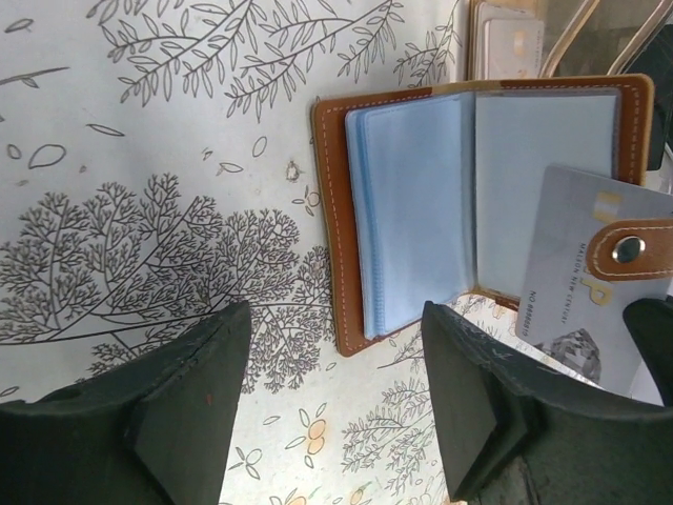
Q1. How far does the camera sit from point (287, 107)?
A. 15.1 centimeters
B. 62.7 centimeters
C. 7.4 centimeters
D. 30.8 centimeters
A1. A

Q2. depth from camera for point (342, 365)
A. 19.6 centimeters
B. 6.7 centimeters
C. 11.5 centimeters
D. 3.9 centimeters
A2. A

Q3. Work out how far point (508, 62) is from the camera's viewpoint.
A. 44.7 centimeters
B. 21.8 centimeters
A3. B

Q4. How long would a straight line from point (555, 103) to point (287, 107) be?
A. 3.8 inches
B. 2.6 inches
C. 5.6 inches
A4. A

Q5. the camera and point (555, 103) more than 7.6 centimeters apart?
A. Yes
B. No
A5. A

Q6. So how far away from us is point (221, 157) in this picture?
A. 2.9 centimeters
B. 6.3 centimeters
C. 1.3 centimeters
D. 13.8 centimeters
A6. D

